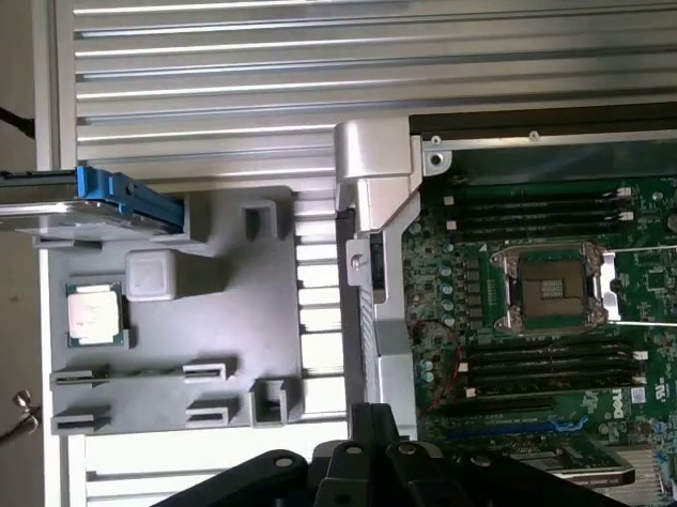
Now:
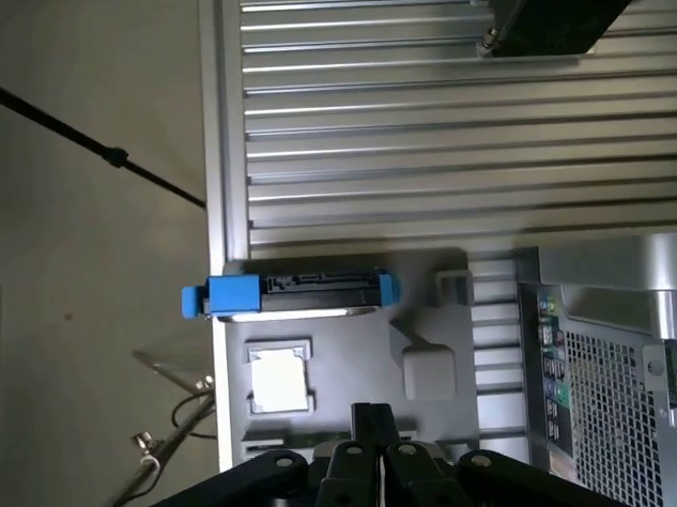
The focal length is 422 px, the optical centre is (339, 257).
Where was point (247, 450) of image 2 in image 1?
[56, 382]
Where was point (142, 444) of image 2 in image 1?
[23, 402]
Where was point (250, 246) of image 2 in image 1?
hidden
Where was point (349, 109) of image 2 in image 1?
[179, 50]
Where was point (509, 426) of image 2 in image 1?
[334, 365]
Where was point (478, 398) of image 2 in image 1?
[303, 337]
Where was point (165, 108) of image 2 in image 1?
hidden
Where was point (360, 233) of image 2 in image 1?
[188, 172]
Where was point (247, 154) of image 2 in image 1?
[77, 95]
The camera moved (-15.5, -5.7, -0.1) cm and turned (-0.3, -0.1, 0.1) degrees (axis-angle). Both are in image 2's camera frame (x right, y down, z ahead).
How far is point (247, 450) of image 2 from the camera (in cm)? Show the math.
In image 1: (56, 382)
Lens distortion: small
With the camera's turn undone = (56, 382) rotated by (0.3, 0.1, -0.1) degrees = (58, 380)
Shift in x = 58 - 247 = -189 px
Pixels from centre = 58 - 339 = -281 px
Depth = (focal length × move right - pixels from centre × move ahead) / shift = (422 × (-15.5) - (-281) × (-0.1)) / (-189) = (-6541 - 28.1) / (-189) = -6569.1 / (-189) = 34.8 cm
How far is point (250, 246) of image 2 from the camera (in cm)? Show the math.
In image 1: hidden, so can't triangulate
Estimated depth ≈ 37.9 cm
